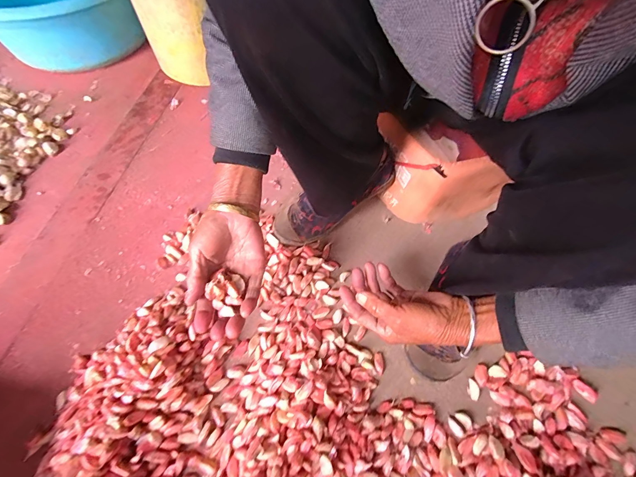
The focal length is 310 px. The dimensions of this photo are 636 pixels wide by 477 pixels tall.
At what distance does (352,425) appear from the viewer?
38.7cm

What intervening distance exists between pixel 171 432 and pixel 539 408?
1.563ft

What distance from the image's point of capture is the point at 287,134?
0.919 feet

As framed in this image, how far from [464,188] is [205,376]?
0.46 metres

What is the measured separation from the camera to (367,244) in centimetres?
53.5

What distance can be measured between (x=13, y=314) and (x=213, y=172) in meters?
0.37

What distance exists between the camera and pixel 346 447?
37.2 centimetres

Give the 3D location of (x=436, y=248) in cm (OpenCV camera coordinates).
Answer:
(20.9, 1.8, 53.9)

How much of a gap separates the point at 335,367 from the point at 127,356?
0.27 meters

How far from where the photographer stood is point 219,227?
0.35 metres

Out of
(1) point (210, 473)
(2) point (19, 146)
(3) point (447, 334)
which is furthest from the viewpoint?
(2) point (19, 146)

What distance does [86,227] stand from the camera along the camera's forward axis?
518 mm

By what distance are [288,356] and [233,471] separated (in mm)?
140

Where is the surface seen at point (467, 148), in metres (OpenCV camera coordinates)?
(0.219, -0.132, 0.450)

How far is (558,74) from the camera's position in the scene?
0.560 feet

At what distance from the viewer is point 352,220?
1.823ft

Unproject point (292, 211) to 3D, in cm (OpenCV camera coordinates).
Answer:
(-4.3, -4.6, 52.7)

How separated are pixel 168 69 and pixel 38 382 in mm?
642

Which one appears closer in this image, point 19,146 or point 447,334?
point 447,334

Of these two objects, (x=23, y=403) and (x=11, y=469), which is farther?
(x=23, y=403)

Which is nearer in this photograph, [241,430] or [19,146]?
[241,430]

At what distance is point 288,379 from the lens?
0.40m

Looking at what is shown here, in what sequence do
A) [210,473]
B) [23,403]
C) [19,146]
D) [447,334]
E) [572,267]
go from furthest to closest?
[19,146] → [23,403] → [210,473] → [447,334] → [572,267]
